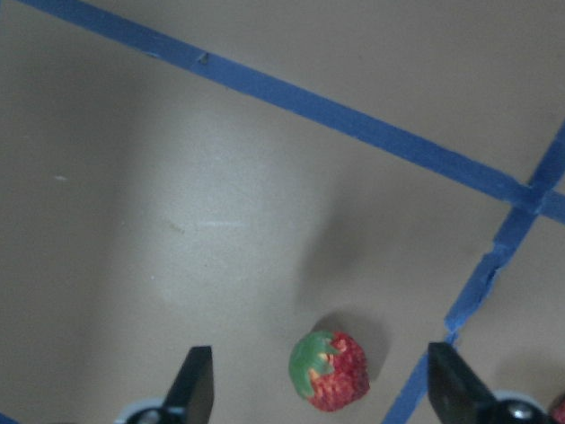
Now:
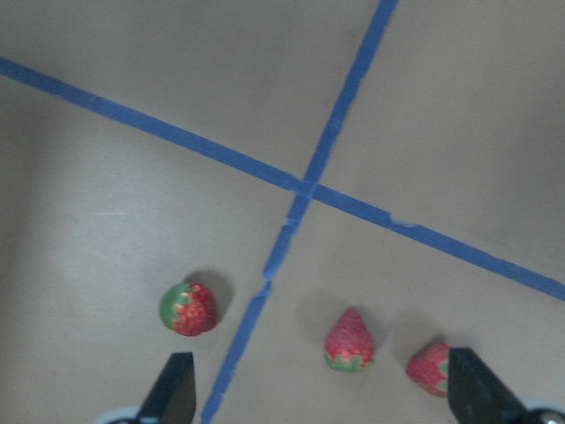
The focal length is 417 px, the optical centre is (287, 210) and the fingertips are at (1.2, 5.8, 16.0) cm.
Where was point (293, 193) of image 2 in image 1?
[508, 204]
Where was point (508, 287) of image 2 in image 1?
out of view
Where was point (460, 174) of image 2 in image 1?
out of view
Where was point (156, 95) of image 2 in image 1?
[295, 50]
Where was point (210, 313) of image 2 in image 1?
[359, 387]
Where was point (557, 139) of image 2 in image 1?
out of view
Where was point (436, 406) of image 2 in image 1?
out of view
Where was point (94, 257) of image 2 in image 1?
[203, 280]
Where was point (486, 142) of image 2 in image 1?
out of view
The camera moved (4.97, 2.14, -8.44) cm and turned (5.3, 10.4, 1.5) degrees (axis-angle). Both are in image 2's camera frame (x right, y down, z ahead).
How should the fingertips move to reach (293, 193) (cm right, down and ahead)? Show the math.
Match in image 1: (508, 204)
Lens distortion: small
With the camera's turn undone = (508, 204) rotated by (-5.3, -10.4, -1.5) degrees = (419, 237)
Parallax in x = 419 - 293 = 126 px
Pixels from centre = 419 - 287 = 132 px
Depth = (focal length * move right - pixels from centre * move ahead) / parallax = (417 * 4.97 - 132 * (-8.44)) / 126 = (2072.49 - (-1114.08)) / 126 = 3186.57 / 126 = 25.3 cm
Right of the camera = (x - centre x) * depth / focal length = (293 - 287) * 25.3 / 417 = 0.4 cm
Down from the camera = (y - centre y) * depth / focal length = (193 - 210) * 25.3 / 417 = -1.0 cm
From the fingertips = (right, down, depth) - fingertips = (0.4, -1.0, 25.3) - (1.2, 5.8, 16.0) = (-0.8, -6.8, 9.3) cm
Is that point where the fingertips would close? no
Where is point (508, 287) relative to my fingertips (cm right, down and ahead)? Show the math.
Match in image 1: out of view, so can't triangulate
Depth by eye ~ 25.9 cm
Right of the camera = (x - centre x) * depth / focal length = (508 - 287) * 25.9 / 417 = 13.7 cm
Down from the camera = (y - centre y) * depth / focal length = (287 - 210) * 25.9 / 417 = 4.8 cm
From the fingertips = (right, down, depth) - fingertips = (13.7, 4.8, 25.9) - (1.2, 5.8, 16.0) = (12.5, -1.0, 9.9) cm
Is that point where the fingertips would close? no
